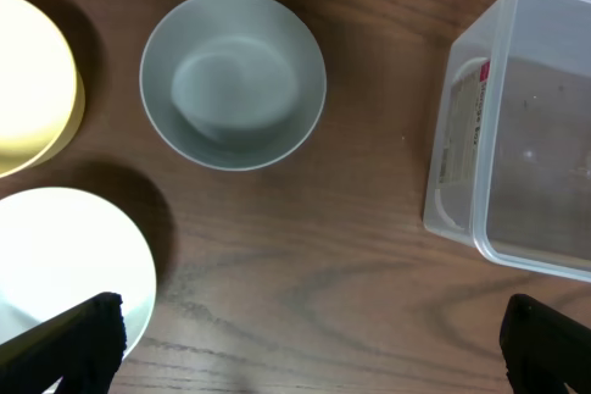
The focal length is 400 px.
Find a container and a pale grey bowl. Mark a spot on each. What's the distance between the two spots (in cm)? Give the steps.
Container: at (561, 190), depth ≈ 33.8 cm
Pale grey bowl: at (233, 71), depth ≈ 30.1 cm
Difference across the image ≈ 29.0 cm
Depth difference = 33.8 - 30.1 = 3.7 cm
Straight-line distance = √(difference across the image² + depth difference²) = √(29.0² + 3.7²) = 29.2 cm
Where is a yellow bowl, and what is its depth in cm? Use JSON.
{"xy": [0, 99], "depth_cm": 27.6}
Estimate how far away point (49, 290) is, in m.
0.27
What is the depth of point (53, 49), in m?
0.27
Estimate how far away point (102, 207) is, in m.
0.25
